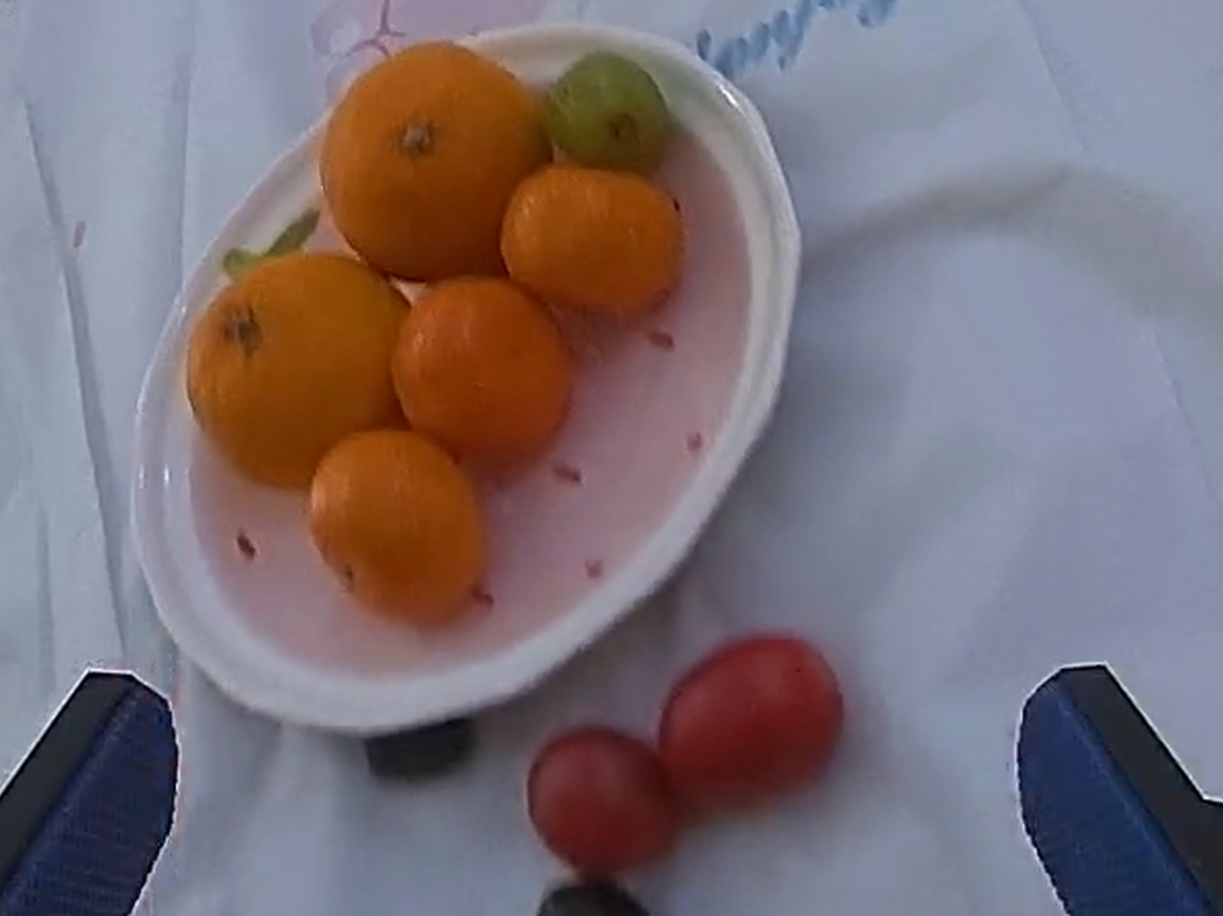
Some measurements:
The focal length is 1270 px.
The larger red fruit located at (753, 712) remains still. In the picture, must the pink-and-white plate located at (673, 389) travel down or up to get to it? down
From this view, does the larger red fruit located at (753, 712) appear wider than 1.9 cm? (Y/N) Y
